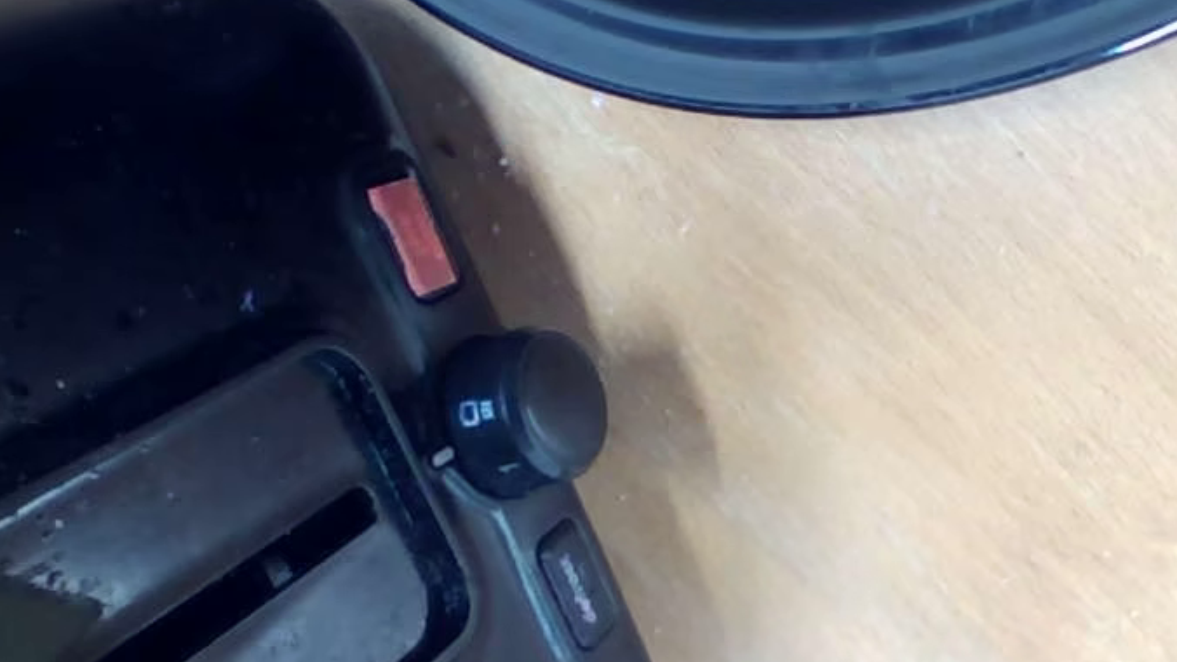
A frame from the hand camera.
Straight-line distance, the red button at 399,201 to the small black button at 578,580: 3.8in.
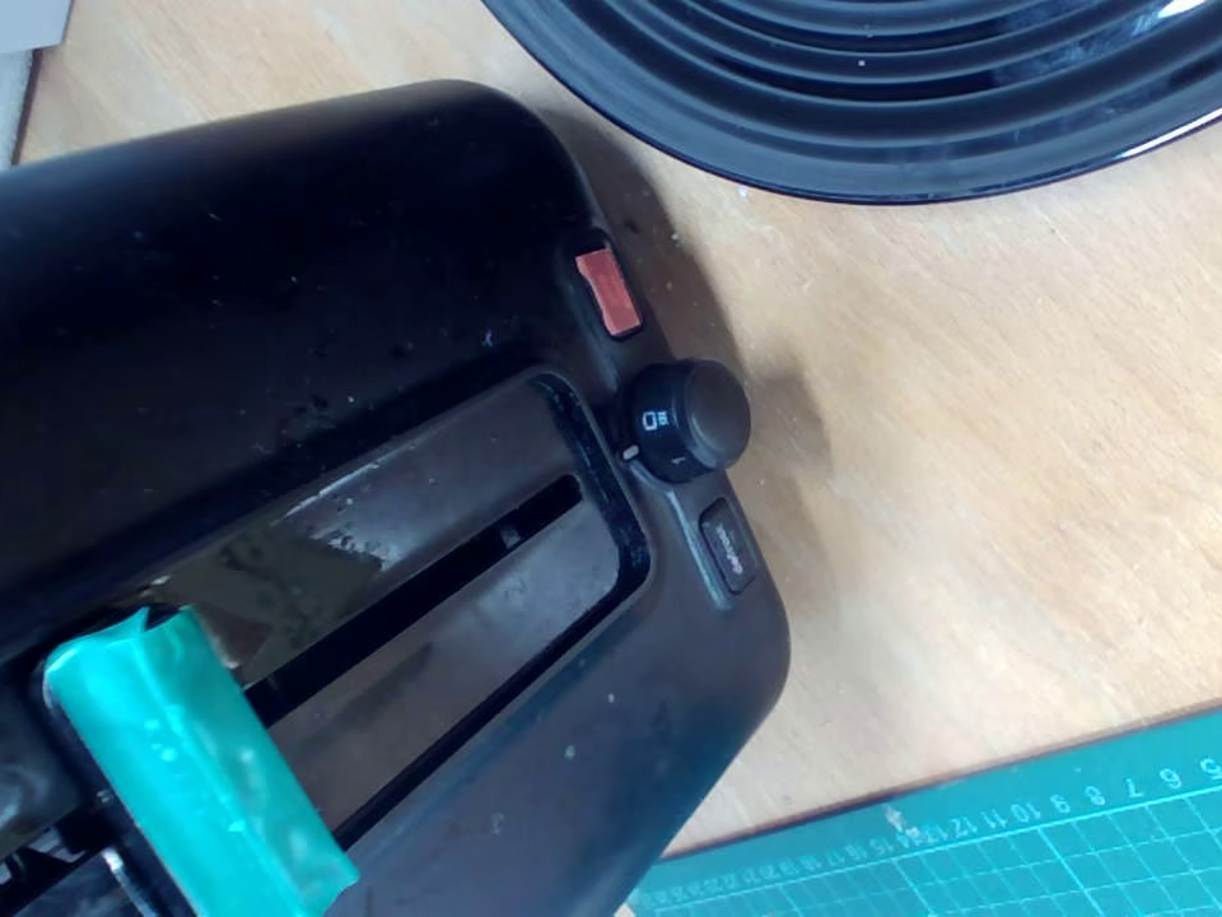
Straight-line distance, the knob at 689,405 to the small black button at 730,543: 2.2in.
